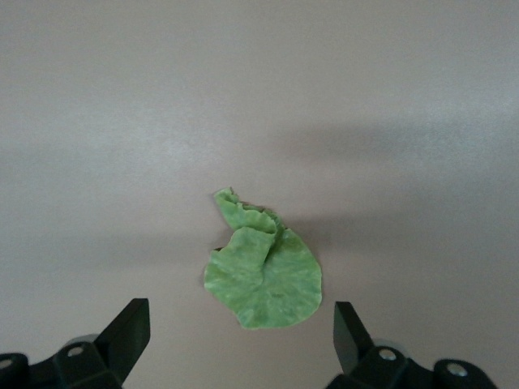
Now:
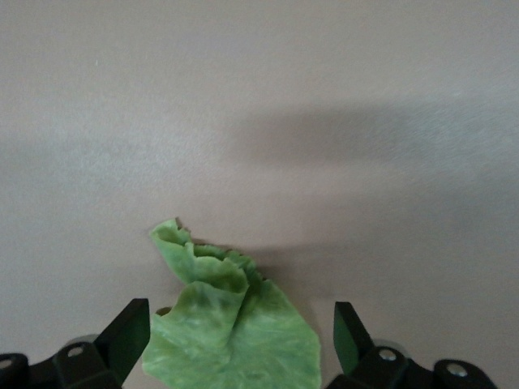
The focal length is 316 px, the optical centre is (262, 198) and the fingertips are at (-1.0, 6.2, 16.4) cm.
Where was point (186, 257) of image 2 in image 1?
[237, 211]
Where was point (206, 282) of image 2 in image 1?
[250, 227]
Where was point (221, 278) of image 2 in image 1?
[260, 225]
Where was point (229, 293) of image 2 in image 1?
[265, 234]
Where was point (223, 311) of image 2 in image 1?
[260, 246]
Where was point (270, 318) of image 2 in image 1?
[289, 252]
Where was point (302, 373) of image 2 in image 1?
[309, 292]
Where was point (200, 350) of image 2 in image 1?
[243, 275]
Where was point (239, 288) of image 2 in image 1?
[271, 232]
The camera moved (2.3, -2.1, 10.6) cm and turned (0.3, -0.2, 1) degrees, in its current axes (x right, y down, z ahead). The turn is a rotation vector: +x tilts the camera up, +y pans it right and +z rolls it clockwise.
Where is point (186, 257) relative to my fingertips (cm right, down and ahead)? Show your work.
In image 1: (237, 211)
Lens distortion: small
Without the rotation = (237, 211) rotated by (-0.3, 0.2, -1) degrees = (238, 213)
Disparity in x = 238 - 186 = 52 px
Pixels from centre = 238 - 262 = -24 px
Depth = (focal length × move right - pixels from centre × move ahead) / disparity = (316 × 2.3 - (-24) × 10.6) / 52 = (726.8 - (-254.4)) / 52 = 981.2 / 52 = 18.9 cm
Right of the camera = (x - centre x) × depth / focal length = (186 - 262) × 18.9 / 316 = -4.5 cm
Down from the camera = (y - centre y) × depth / focal length = (257 - 198) × 18.9 / 316 = 3.5 cm
From the fingertips = (right, down, depth) - fingertips = (-4.5, 3.5, 18.9) - (-1.0, 6.2, 16.4) = (-3.5, -2.7, 2.5) cm
Between the fingers? no
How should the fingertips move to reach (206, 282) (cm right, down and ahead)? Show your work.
In image 1: (250, 227)
Lens distortion: small
Without the rotation = (250, 227) rotated by (-0.3, 0.2, -1) degrees = (252, 229)
Disparity in y = 229 - 282 = -53 px
Pixels from centre = 229 - 198 = 31 px
Depth = (focal length × move down - pixels from centre × move ahead) / disparity = (316 × (-2.1) - 31 × 10.6) / (-53) = (-663.6 - 328.6) / (-53) = -992.2 / (-53) = 18.7 cm
Right of the camera = (x - centre x) × depth / focal length = (206 - 262) × 18.7 / 316 = -3.3 cm
Down from the camera = (y - centre y) × depth / focal length = (282 - 198) × 18.7 / 316 = 5.0 cm
From the fingertips = (right, down, depth) - fingertips = (-3.3, 5.0, 18.7) - (-1.0, 6.2, 16.4) = (-2.3, -1.2, 2.3) cm
Between the fingers? no
